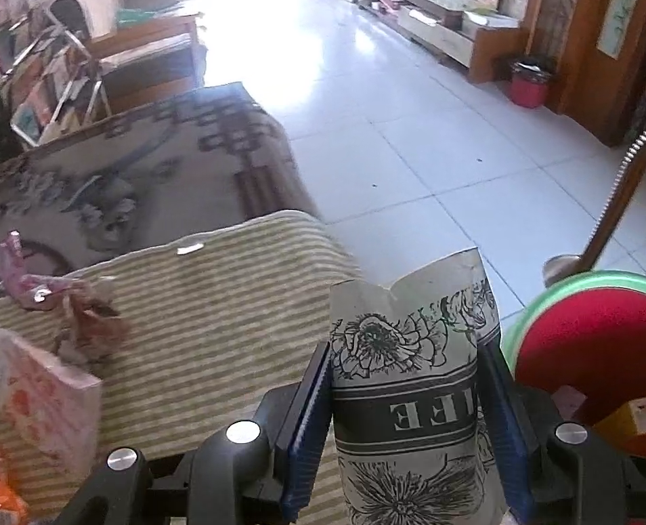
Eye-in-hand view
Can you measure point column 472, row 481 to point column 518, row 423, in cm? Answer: 3.2cm
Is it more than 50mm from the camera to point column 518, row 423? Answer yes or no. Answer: yes
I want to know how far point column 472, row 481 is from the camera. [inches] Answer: 3.8in
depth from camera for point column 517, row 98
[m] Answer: 2.043m
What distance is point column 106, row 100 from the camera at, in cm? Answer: 169.5cm
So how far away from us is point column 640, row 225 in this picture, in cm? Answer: 139.5cm
